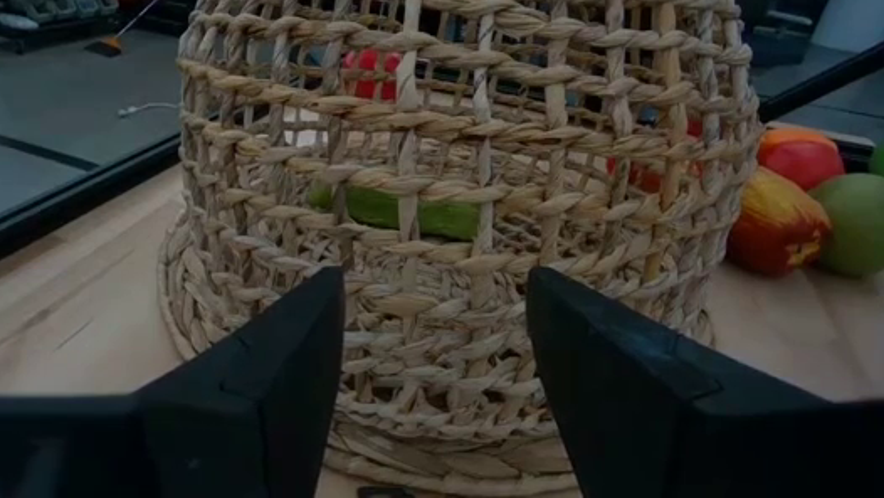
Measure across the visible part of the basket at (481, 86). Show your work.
Physical span: about 25.4 cm
Edges: (185, 194), (740, 194)
Span in pixels = 740 - 185 = 555 px
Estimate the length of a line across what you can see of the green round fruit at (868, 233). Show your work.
Physical span: about 8.0 cm
Edges: (861, 173), (873, 273)
Span in pixels = sqrt((873 - 861)^2 + (273 - 173)^2) = 101 px
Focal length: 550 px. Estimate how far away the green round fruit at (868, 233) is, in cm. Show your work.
Depth = focal length * physical span / span in pixels = 550 * 8.0 / 101 = 43.6 cm
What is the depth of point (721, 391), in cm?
6.1
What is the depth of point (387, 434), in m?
0.25
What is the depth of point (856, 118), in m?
3.62
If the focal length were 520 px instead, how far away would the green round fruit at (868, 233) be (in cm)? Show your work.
Depth = focal length * physical span / span in pixels = 520 * 8.0 / 101 = 41.2 cm
